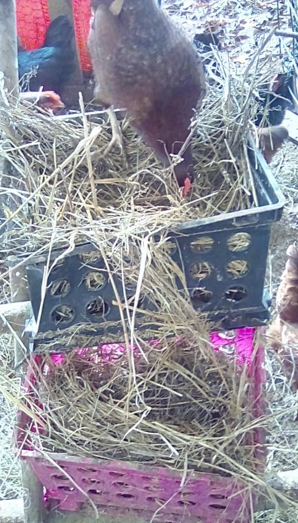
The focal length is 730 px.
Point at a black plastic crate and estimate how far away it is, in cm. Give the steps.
Location: (190, 256)
Edges: (35, 312), (279, 218)
Size in pixels = √((279 - 35)² + (312 - 218)²) = 261 px
True size ≈ 38.0 cm
Depth = focal length · true size / size in pixels = 730 · 38.0 / 261 = 106.3 cm
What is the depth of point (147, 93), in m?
1.288
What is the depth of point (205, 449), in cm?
120.6
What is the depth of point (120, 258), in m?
1.031
